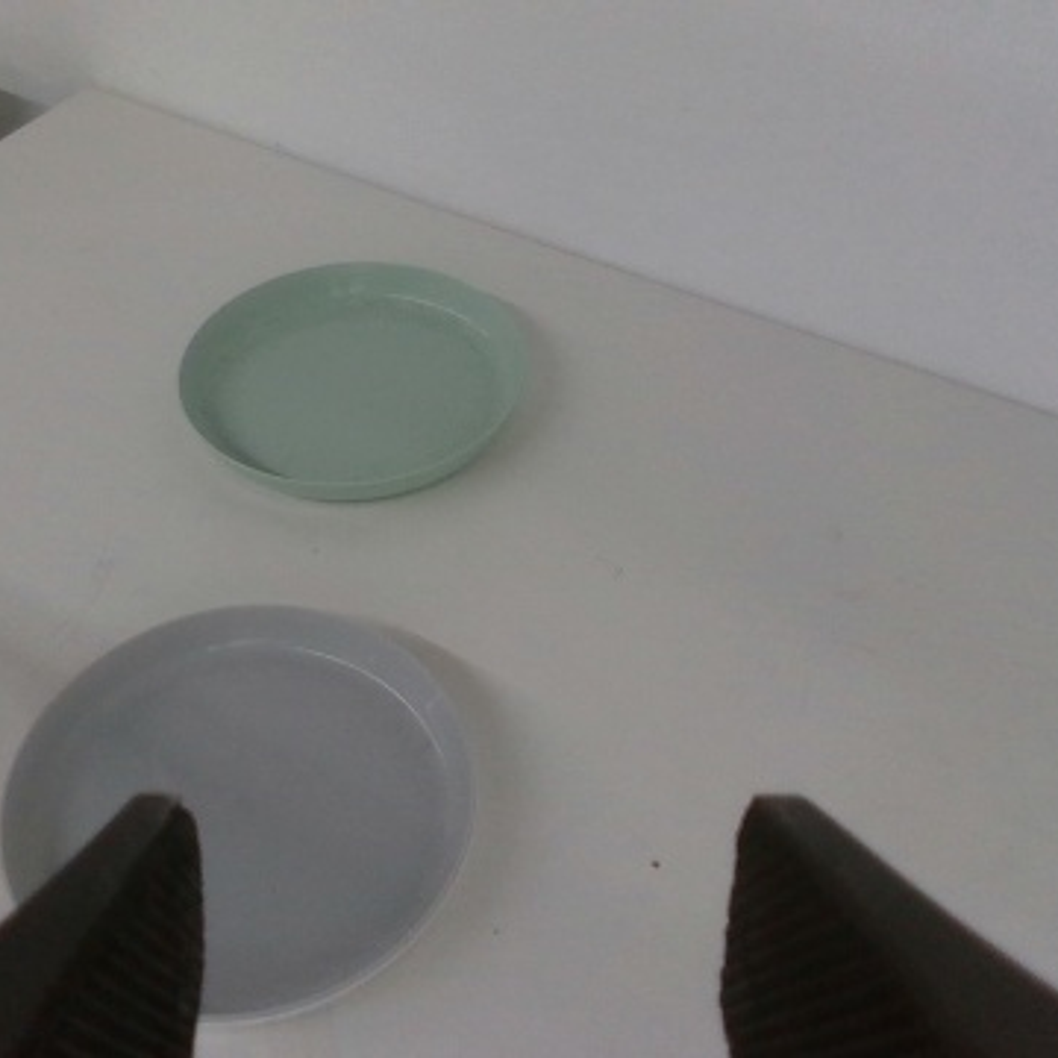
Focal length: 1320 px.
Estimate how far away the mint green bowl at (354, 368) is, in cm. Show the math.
Actual size ≈ 17.9 cm
Opposite edges: (180, 382), (521, 382)
Apparent size = 521 - 180 = 341 px
Distance = focal length * actual size / apparent size = 1320 * 17.9 / 341 = 69.3 cm
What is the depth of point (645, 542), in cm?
61.9
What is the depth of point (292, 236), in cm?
80.9
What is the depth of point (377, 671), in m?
0.560
